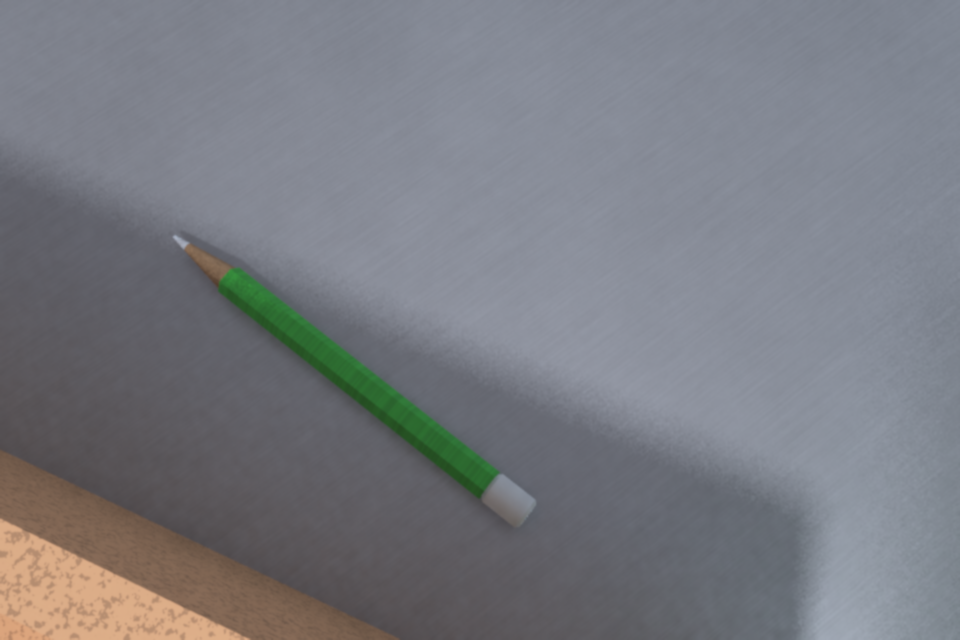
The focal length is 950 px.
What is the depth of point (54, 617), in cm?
15.7
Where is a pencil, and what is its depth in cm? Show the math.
Pixel: (366, 388)
Opposite edges: (174, 235), (527, 515)
Size in the image = sqrt((527 - 174)^2 + (515 - 235)^2) = 451 px
Physical size ≈ 13.9 cm
Distance from the camera = focal length * physical size / size in the image = 950 * 13.9 / 451 = 29.3 cm
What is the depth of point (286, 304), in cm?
29.1
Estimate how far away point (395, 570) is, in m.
0.275
